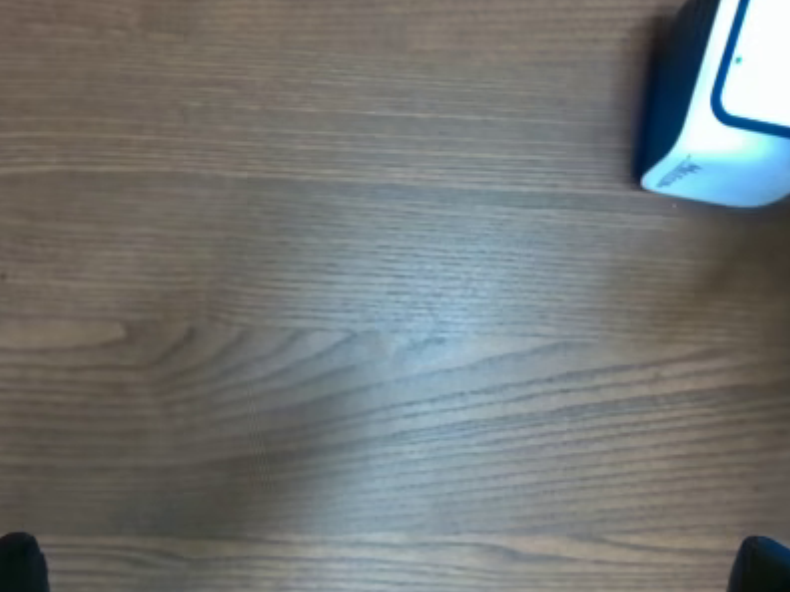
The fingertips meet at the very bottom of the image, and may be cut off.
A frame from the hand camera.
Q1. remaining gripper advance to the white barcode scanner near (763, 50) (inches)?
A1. 11.9 inches

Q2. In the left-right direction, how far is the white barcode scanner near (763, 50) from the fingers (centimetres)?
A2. 20.3 centimetres to the right

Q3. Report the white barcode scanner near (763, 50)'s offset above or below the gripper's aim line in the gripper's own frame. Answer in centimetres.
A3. 6.2 centimetres up

